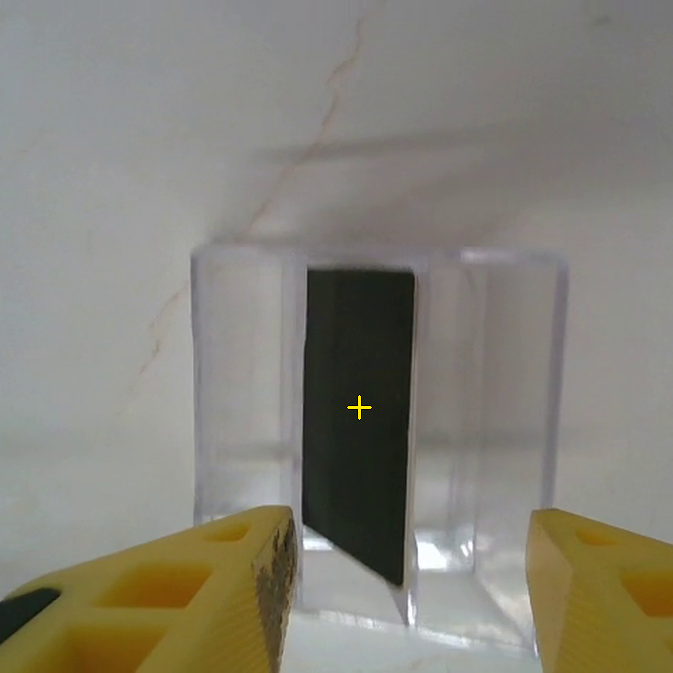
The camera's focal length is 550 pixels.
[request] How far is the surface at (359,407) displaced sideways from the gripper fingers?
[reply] 1.5 centimetres to the left.
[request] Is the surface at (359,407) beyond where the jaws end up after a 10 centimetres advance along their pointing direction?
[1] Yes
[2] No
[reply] 2
